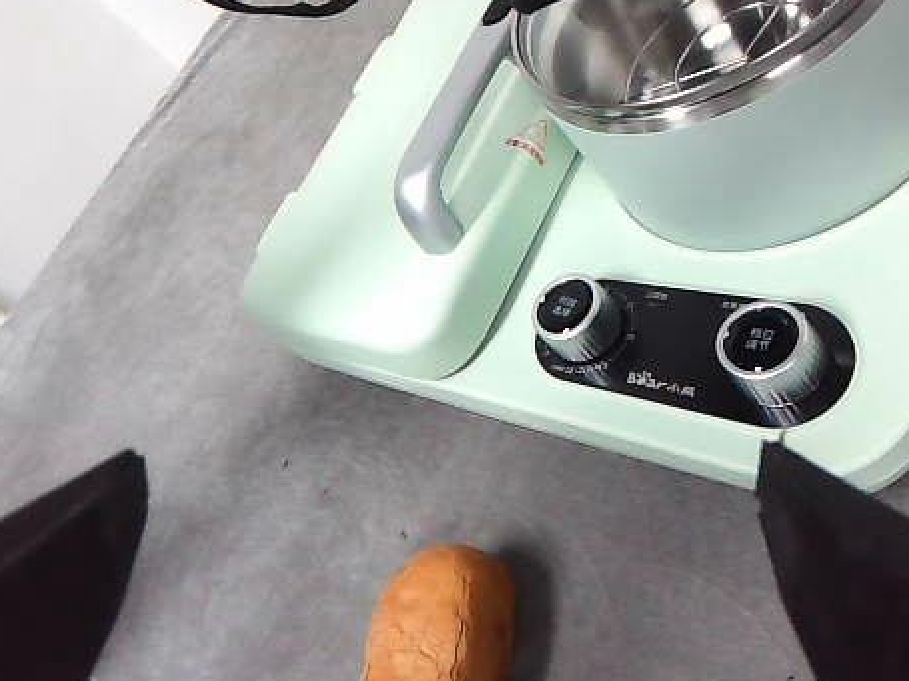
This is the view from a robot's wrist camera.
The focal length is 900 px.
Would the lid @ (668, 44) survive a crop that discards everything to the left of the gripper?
yes
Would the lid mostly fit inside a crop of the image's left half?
no
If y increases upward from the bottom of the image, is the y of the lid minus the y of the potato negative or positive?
positive
